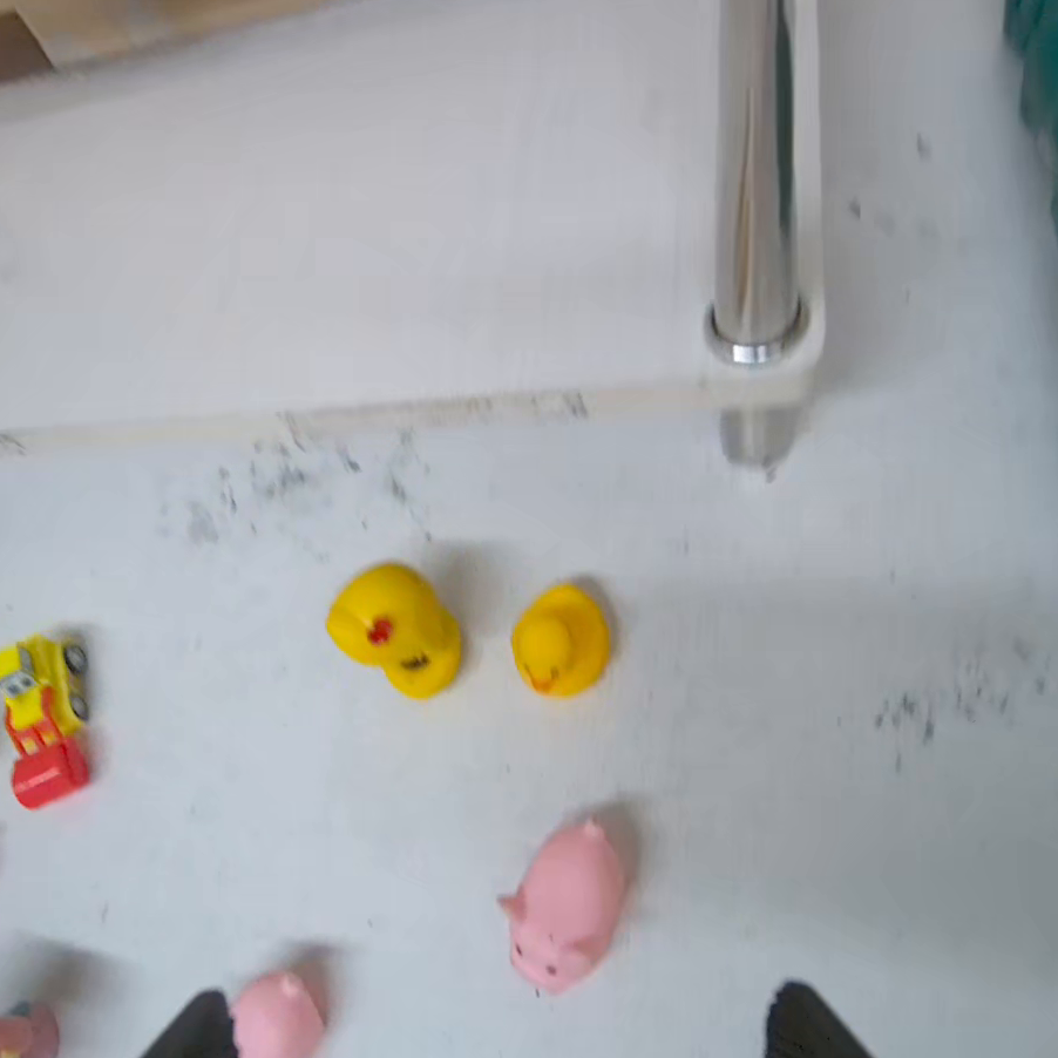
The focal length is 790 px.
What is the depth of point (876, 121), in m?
0.364
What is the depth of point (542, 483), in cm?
34.7
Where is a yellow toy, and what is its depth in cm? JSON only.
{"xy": [391, 625], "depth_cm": 28.6}
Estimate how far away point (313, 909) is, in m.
0.301
